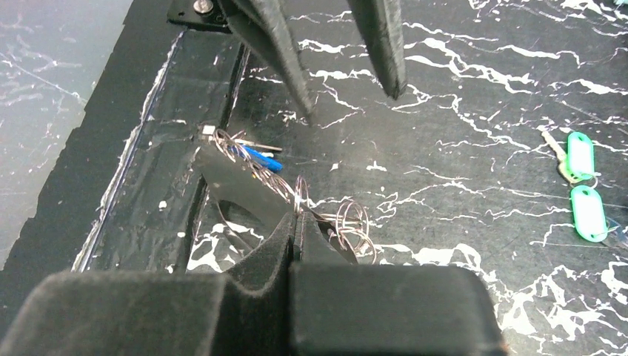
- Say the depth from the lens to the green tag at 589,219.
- about 25.4 cm
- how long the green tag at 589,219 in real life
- about 4.9 cm
